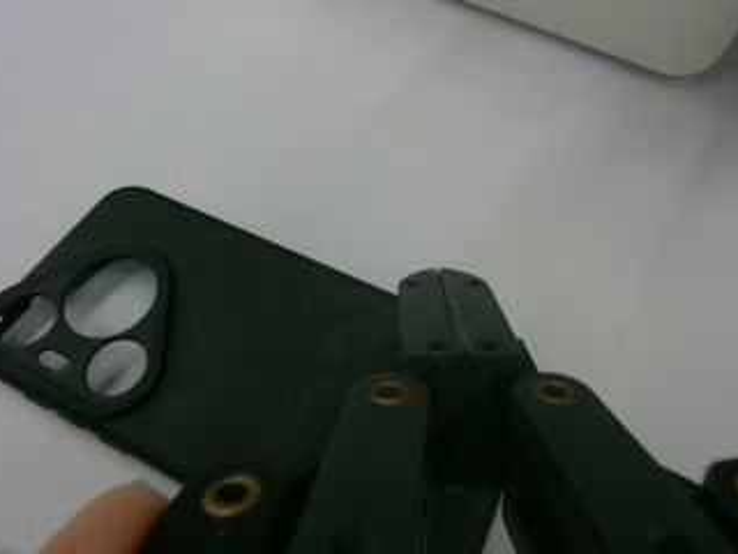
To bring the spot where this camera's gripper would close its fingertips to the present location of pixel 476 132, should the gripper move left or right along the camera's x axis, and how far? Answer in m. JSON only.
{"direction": "right", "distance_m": 0.030}

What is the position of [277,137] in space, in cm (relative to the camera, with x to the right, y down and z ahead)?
(-3.8, -5.9, 21.6)

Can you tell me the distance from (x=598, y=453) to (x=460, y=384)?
22mm

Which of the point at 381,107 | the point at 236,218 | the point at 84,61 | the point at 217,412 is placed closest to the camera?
the point at 217,412

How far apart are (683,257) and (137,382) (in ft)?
0.64

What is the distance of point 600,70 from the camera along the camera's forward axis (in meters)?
0.23

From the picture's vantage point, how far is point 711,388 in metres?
0.15

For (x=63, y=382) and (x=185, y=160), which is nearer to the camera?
(x=63, y=382)

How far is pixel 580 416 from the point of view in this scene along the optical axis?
5.9cm

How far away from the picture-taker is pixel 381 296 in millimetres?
165

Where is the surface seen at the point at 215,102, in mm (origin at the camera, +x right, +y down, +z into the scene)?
(-68, -78, 228)

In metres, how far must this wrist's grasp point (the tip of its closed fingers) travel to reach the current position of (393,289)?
0.07

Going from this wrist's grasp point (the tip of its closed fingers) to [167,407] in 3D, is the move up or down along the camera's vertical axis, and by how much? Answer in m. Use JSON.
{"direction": "down", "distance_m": 0.030}

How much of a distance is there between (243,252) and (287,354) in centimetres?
4.1

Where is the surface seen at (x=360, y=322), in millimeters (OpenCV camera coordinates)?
(-2, 14, 161)

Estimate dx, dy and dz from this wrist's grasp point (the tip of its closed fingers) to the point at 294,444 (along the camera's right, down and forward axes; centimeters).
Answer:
(-3.7, 3.9, 2.8)

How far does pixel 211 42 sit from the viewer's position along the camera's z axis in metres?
0.25

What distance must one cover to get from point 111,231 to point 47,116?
0.280 ft

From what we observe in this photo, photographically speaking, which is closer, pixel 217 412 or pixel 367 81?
pixel 217 412

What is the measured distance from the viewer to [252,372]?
15.4 cm

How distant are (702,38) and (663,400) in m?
0.15

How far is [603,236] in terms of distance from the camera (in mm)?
185

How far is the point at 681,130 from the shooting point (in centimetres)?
21.1

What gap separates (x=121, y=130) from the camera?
8.69 inches

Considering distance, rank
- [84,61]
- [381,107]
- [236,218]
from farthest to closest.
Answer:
[84,61]
[381,107]
[236,218]

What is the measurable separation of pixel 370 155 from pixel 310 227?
4.3 cm

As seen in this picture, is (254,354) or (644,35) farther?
(644,35)
